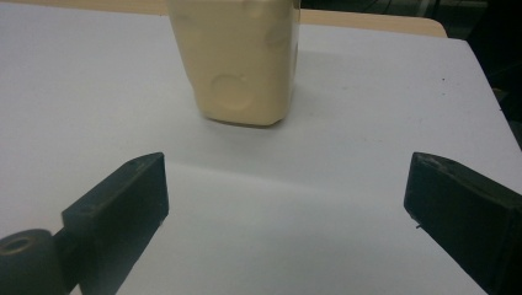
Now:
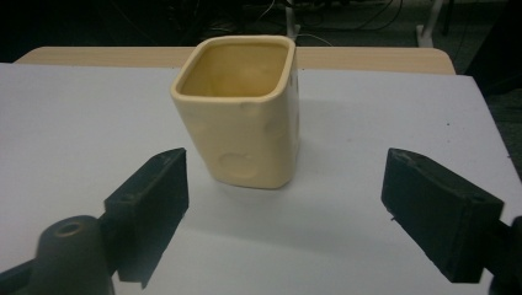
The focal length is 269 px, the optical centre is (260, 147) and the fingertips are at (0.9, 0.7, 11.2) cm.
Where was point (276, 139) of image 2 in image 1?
[276, 58]
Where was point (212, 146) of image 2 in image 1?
[204, 65]
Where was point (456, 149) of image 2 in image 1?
[450, 101]
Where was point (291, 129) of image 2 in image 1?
[290, 57]
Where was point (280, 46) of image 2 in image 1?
out of view
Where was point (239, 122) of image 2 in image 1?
[238, 28]
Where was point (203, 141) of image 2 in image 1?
[195, 58]
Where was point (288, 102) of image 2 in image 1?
[292, 20]
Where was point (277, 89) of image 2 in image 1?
out of view
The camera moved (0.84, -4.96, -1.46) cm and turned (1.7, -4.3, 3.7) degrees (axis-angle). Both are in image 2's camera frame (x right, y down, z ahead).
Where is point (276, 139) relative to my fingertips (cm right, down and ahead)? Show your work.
Same point in image 1: (276, 58)
Lens distortion: small
Corrected for the turn = (276, 58) rotated by (-1.7, 4.3, -3.7) degrees = (291, 65)
Shift in y = 65 − 139 = -74 px
Pixels from centre = 65 − 147 = -82 px
Depth = (focal length × move down − pixels from centre × move ahead) / shift = (269 × (-4.96) − (-82) × (-1.46)) / (-74) = (-1334.24 − 119.72) / (-74) = -1453.96 / (-74) = 19.6 cm
Right of the camera = (x − centre x) × depth / focal length = (276 − 260) × 19.6 / 269 = 1.2 cm
Down from the camera = (y − centre y) × depth / focal length = (139 − 147) × 19.6 / 269 = -0.6 cm
From the fingertips = (right, down, depth) − fingertips = (1.2, -0.6, 19.6) − (0.9, 0.7, 11.2) = (0.3, -1.3, 8.4) cm
Between the fingers? no
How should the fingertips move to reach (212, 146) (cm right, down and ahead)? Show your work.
Same point in image 1: (204, 65)
Lens distortion: small
Corrected for the turn = (204, 65) rotated by (-1.7, 4.3, -3.7) degrees = (220, 78)
Shift in y = 78 − 146 = -68 px
Pixels from centre = 78 − 147 = -69 px
Depth = (focal length × move down − pixels from centre × move ahead) / shift = (269 × (-4.96) − (-69) × (-1.46)) / (-68) = (-1334.24 − 100.74) / (-68) = -1434.98 / (-68) = 21.1 cm
Right of the camera = (x − centre x) × depth / focal length = (212 − 260) × 21.1 / 269 = -3.8 cm
Down from the camera = (y − centre y) × depth / focal length = (146 − 147) × 21.1 / 269 = -0.1 cm
From the fingertips = (right, down, depth) − fingertips = (-3.8, -0.1, 21.1) − (0.9, 0.7, 11.2) = (-4.7, -0.8, 9.9) cm
Between the fingers? no
